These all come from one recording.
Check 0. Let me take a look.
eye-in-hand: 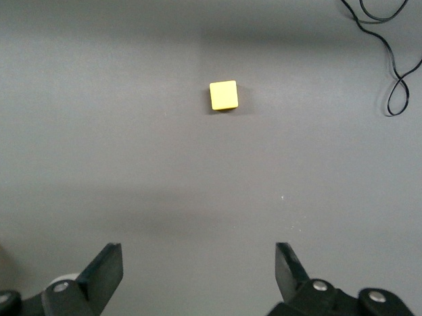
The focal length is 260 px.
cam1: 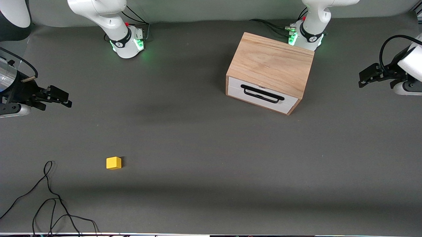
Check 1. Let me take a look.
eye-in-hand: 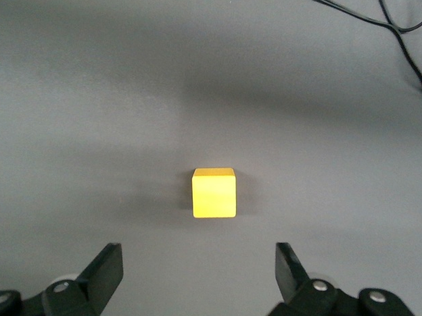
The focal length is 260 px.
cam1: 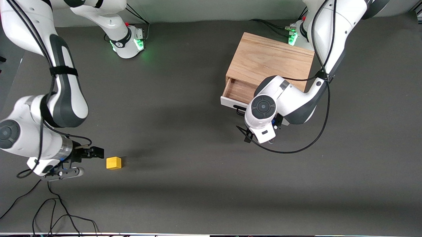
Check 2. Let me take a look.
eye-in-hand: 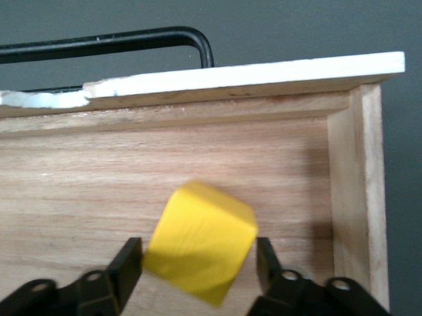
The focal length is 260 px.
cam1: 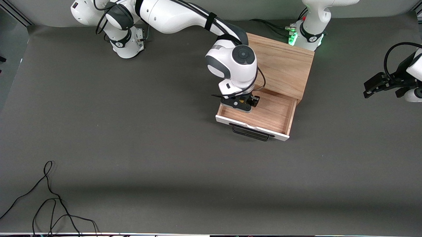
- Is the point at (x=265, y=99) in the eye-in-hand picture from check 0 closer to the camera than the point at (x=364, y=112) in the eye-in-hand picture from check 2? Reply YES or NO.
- NO
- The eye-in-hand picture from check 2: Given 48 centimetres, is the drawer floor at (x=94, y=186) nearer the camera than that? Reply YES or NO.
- YES
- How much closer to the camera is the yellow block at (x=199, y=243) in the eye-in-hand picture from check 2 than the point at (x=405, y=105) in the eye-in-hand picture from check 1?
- 18.7 centimetres
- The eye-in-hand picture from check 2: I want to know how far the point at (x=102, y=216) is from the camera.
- 22.7 centimetres
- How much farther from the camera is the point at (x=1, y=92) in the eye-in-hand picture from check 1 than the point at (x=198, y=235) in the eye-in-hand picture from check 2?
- 19.0 centimetres
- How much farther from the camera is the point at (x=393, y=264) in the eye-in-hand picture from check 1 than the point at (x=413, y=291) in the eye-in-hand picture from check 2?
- 7.6 centimetres
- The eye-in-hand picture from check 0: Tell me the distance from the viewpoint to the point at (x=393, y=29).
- 50.7 centimetres
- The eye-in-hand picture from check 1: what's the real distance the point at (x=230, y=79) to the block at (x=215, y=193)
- 14.5 centimetres
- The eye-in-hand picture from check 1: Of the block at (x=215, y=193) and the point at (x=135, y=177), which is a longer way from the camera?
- the point at (x=135, y=177)
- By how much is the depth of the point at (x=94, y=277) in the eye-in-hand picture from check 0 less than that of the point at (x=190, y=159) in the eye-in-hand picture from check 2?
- 9.8 centimetres
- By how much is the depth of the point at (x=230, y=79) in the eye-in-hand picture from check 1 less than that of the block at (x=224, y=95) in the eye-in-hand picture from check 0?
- 16.3 centimetres
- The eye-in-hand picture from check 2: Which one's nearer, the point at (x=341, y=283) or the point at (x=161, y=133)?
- the point at (x=341, y=283)
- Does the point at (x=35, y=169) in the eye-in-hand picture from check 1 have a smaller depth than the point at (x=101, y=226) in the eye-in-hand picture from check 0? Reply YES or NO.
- YES
